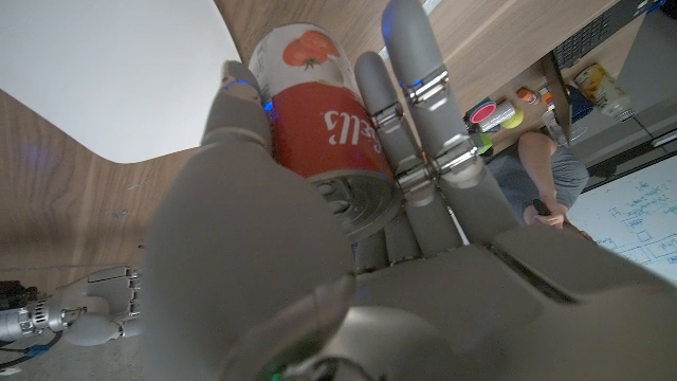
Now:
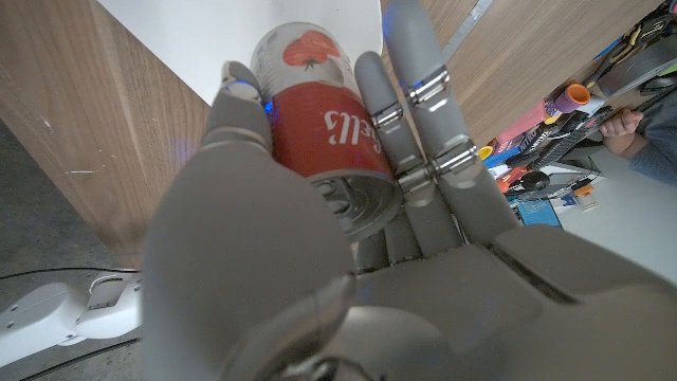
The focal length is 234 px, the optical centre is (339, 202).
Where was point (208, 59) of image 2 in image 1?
[74, 100]
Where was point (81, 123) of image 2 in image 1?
out of view
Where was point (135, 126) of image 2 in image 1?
out of view
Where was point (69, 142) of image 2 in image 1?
out of view
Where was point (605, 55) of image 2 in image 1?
hidden
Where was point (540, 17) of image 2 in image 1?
hidden
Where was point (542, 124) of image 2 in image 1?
hidden
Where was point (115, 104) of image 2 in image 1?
out of view
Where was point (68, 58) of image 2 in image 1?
out of view
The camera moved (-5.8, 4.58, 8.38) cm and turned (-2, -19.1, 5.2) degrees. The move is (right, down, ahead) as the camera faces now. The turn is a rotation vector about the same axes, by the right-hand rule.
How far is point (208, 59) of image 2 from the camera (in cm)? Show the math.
Same point in image 1: (74, 100)
Lens distortion: small, but non-square pixels can throw off triangulation
Estimated depth ≈ 23.5 cm
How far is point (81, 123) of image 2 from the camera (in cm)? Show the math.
Same point in image 1: out of view, so can't triangulate
Estimated depth ≈ 27.4 cm
